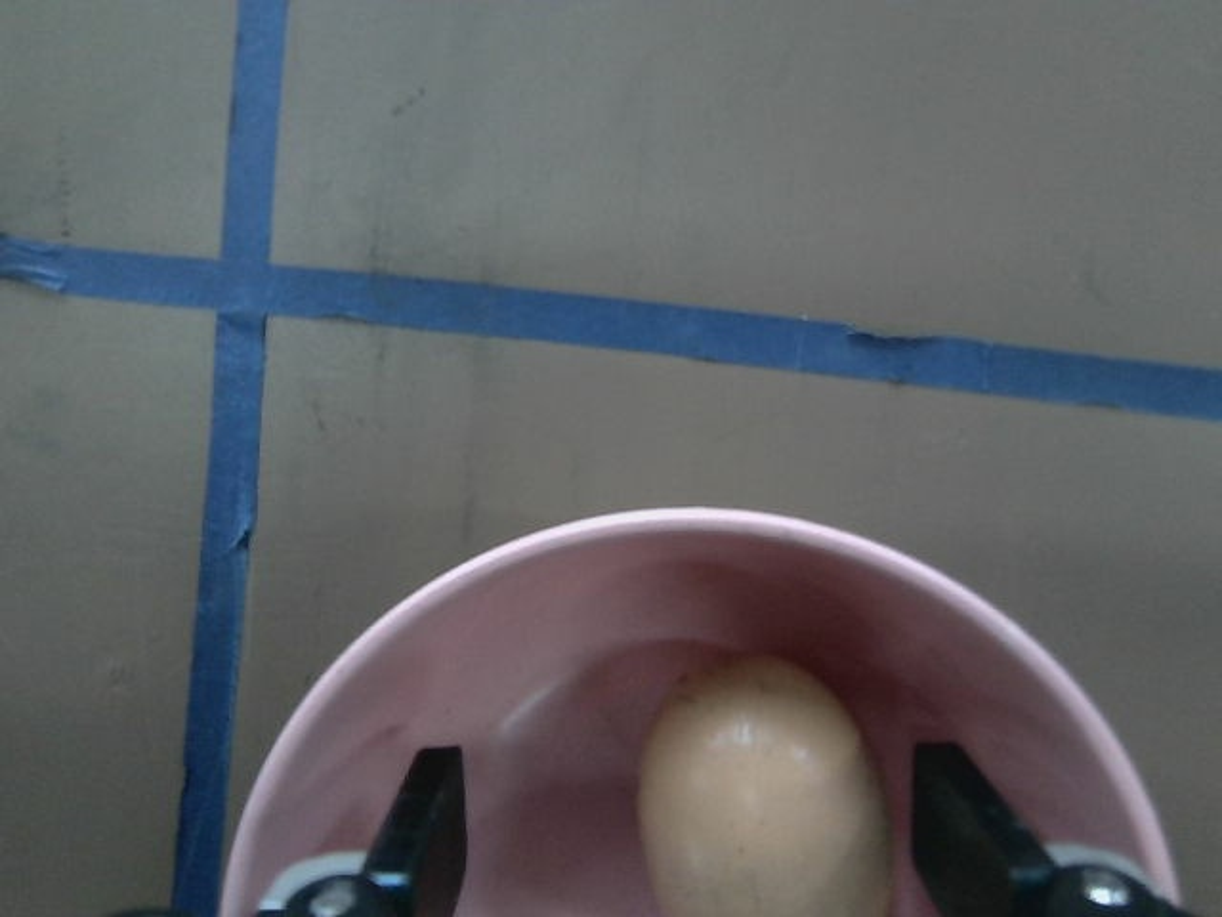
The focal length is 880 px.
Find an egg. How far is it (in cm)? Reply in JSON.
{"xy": [760, 807], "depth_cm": 13.8}
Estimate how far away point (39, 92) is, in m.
0.178
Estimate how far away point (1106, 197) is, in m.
0.168
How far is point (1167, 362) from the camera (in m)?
0.169
